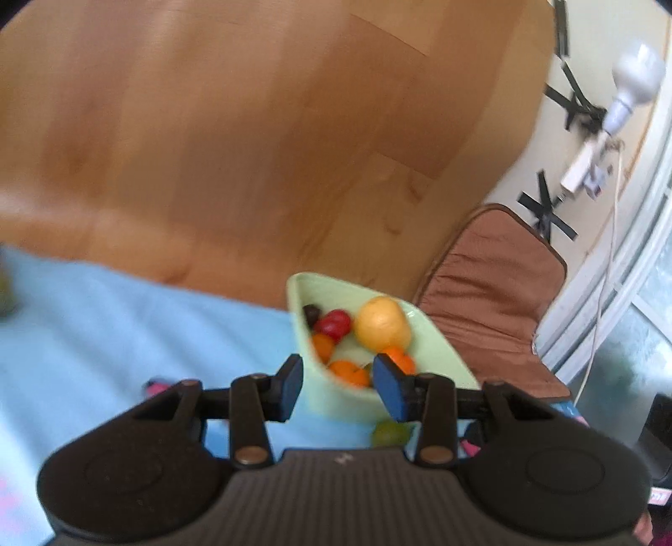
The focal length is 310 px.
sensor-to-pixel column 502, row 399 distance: 8.2cm
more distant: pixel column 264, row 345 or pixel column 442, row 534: pixel column 264, row 345
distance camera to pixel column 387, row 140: 29.2cm
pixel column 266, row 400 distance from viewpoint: 9.9cm
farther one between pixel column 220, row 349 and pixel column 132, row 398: pixel column 220, row 349
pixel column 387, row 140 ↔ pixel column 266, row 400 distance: 28.0cm
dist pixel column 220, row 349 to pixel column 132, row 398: 9.0cm
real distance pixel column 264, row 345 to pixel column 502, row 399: 22.7cm
